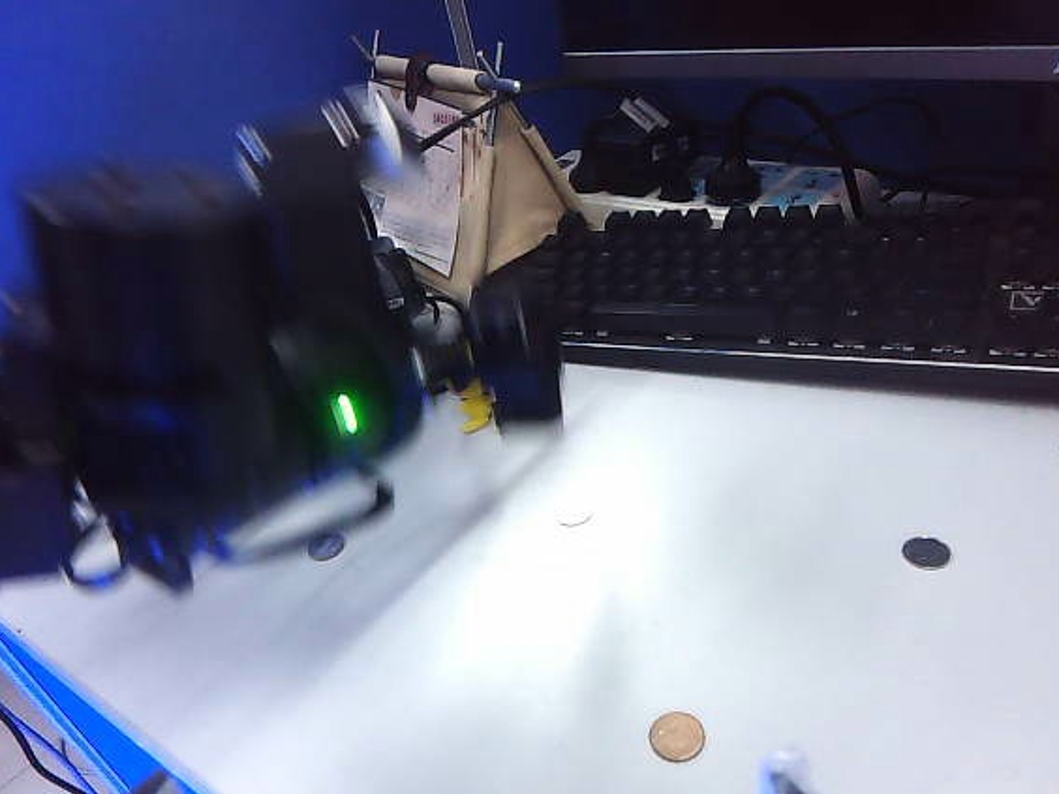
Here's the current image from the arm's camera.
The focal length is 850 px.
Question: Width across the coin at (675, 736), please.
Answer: 2.1 centimetres

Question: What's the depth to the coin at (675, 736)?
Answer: 31.8 centimetres

